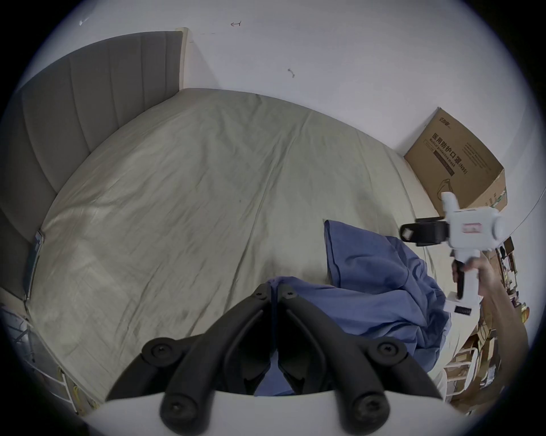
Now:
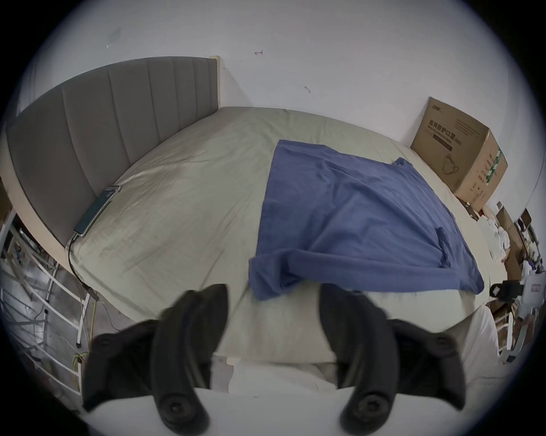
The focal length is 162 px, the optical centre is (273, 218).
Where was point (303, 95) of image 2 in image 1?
[284, 80]
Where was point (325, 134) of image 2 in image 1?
[299, 141]
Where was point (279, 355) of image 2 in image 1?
out of view
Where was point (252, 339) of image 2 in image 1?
out of view
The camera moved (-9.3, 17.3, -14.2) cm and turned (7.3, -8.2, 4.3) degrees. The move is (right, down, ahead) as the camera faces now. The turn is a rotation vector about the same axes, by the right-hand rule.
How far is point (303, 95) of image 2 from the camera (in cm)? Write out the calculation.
In image 1: (284, 80)
Lens distortion: too large to triangulate
Depth by eye ≈ 83.7 cm
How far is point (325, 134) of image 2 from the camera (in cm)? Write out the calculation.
In image 1: (299, 141)
Lens distortion: too large to triangulate
Depth by eye ≈ 60.7 cm
